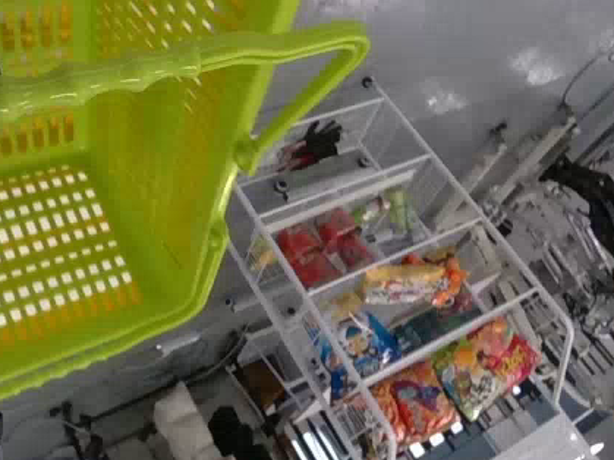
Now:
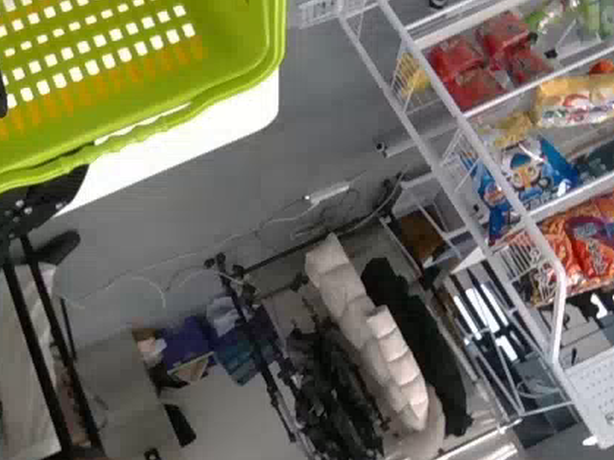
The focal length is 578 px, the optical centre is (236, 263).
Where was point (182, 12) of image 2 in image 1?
[121, 262]
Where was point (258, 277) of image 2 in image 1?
[104, 426]
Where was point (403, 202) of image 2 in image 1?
[247, 352]
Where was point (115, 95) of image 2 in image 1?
[60, 330]
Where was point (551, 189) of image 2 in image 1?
[378, 357]
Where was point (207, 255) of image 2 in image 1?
[53, 404]
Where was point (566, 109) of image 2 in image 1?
[386, 291]
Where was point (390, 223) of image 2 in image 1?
[235, 371]
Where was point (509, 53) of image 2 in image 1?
[340, 241]
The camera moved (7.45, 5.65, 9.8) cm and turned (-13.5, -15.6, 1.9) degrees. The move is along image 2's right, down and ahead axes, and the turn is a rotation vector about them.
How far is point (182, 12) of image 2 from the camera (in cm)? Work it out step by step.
In image 1: (121, 262)
Lens distortion: small
With the camera's turn undone = (121, 262) rotated by (13.5, 15.6, -1.9) degrees = (277, 125)
Disparity in y = 125 - 12 = 113 px
Pixels from centre = 125 - 263 = -138 px
Depth = (focal length · move down - pixels from centre · move ahead) / disparity = (578 · 5.65 - (-138) · 9.8) / 113 = (3265.7 - (-1352.4)) / 113 = 4618.1 / 113 = 40.9 cm
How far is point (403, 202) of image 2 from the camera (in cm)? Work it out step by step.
In image 1: (247, 352)
Lens distortion: small
With the camera's turn undone = (247, 352) rotated by (13.5, 15.6, -1.9) degrees = (410, 212)
Disparity in y = 212 - 202 = 10 px
Pixels from centre = 212 - 263 = -51 px
Depth = (focal length · move down - pixels from centre · move ahead) / disparity = (578 · 5.65 - (-51) · 9.8) / 10 = (3265.7 - (-499.8)) / 10 = 3765.5 / 10 = 376.6 cm
